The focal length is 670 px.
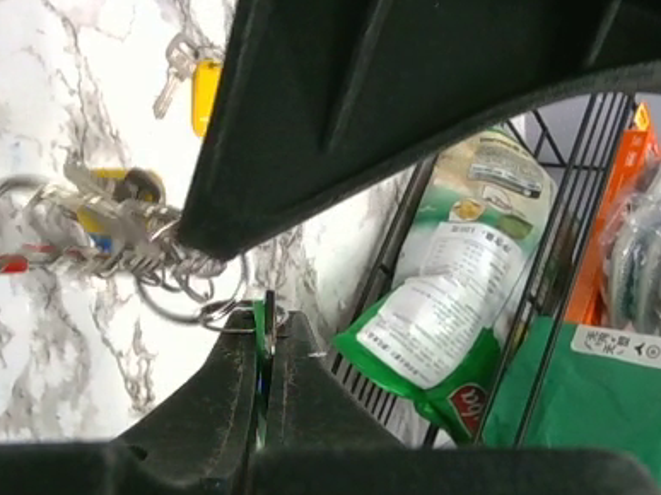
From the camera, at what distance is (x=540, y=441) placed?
426mm

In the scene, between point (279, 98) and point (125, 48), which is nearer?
point (279, 98)

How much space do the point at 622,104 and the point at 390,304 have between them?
0.867 ft

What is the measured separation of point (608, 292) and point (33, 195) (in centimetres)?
38.7

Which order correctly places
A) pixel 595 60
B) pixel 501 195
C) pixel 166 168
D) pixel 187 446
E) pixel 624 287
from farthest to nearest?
pixel 501 195 → pixel 624 287 → pixel 166 168 → pixel 595 60 → pixel 187 446

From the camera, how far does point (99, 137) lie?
14.42 inches

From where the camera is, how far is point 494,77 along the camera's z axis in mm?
123

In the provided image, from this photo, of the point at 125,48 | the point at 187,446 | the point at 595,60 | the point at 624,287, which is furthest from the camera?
the point at 624,287

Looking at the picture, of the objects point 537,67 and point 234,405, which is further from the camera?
point 537,67

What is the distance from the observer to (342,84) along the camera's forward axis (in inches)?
4.85

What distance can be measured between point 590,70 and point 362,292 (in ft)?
1.42

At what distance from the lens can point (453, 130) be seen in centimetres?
12.3

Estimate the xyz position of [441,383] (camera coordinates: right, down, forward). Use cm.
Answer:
(8.0, 9.8, 49.2)

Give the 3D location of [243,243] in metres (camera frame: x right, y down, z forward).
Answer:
(-0.018, -0.001, 0.136)

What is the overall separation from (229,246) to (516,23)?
6.9cm

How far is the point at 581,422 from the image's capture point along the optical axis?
1.368ft

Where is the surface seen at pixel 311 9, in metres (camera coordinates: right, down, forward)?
(-0.003, -0.044, 0.122)

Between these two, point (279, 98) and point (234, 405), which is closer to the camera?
point (234, 405)

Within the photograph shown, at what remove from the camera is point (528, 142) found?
73.1cm

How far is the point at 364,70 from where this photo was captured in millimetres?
123

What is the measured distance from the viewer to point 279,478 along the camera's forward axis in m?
0.03

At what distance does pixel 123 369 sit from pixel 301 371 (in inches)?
12.63

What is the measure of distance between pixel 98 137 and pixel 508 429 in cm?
31.1
